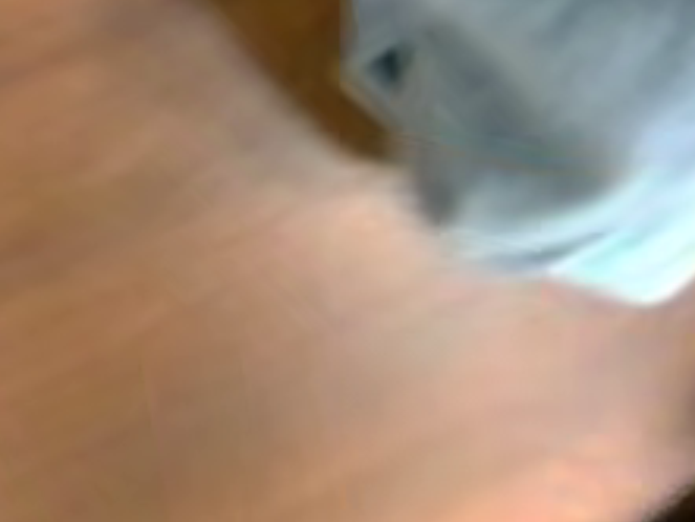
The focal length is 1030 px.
Say the depth of the surface at (545, 180). Round it. Say it as you would aloud.
Six inches.

Estimate how far from the lens the surface at (489, 105) is. Round it. Say it as you would aloud.
Six inches.

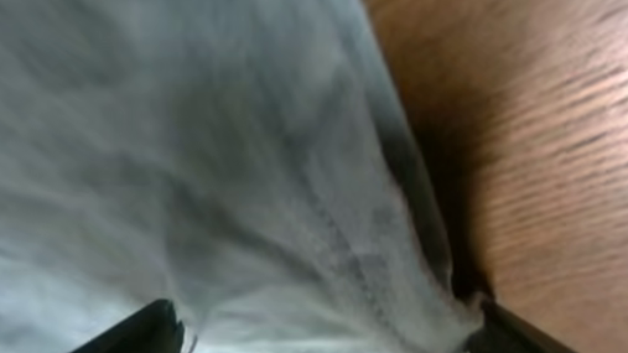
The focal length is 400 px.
Say the depth of the surface at (170, 124). Round it. Say it as you would aloud.
Three inches.

Estimate how far from the lens the surface at (420, 247) is. Round it. Say it as you would aloud.
Three inches.

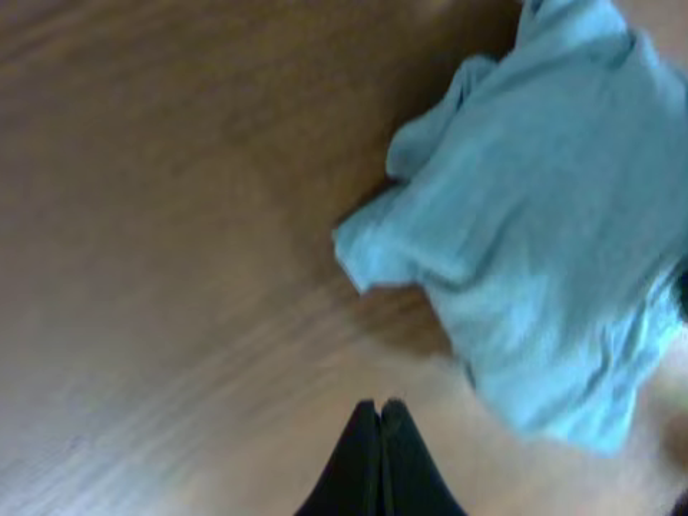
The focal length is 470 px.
Say the depth of the surface at (565, 470). Round it. Say it as you would aloud.
Twelve inches.

Estimate how far from the lens the surface at (260, 264) is. Round it. Say it as you would aloud.
Eight inches.

